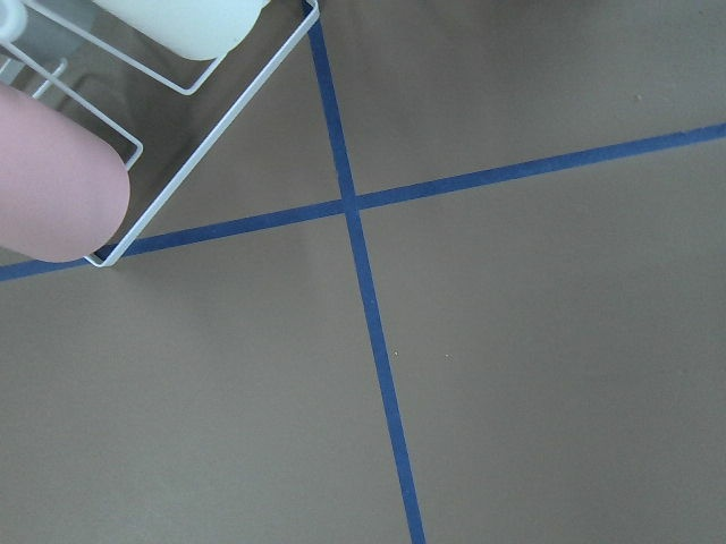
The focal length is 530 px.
Depth reading at the spot at pixel (659, 423)?
A: 0.38 meters B: 0.62 meters
A: 0.38 meters
Estimate depth: the spot at pixel (151, 87).
A: 0.63 meters B: 0.37 meters C: 1.06 meters D: 0.22 meters
B: 0.37 meters
quick q: the spot at pixel (48, 479) under 0.51 meters from the cam?
A: No B: Yes
B: Yes
What's the range from the camera to the spot at pixel (427, 62)?
A: 0.37 meters B: 0.16 meters C: 0.25 meters
A: 0.37 meters
I'd like the distance from the camera to the spot at pixel (398, 337).
A: 0.14 meters B: 0.63 meters C: 0.23 meters D: 0.38 meters
D: 0.38 meters
Depth estimate for the spot at pixel (624, 99), please.
A: 0.60 meters B: 0.37 meters
B: 0.37 meters
Estimate how far from the lens the spot at pixel (323, 428) is.
A: 0.23 meters B: 0.65 meters C: 0.38 meters D: 0.14 meters
C: 0.38 meters
Length of the straight line joining the spot at pixel (151, 87) and the spot at pixel (427, 62)?
A: 0.40 meters B: 0.20 meters
B: 0.20 meters
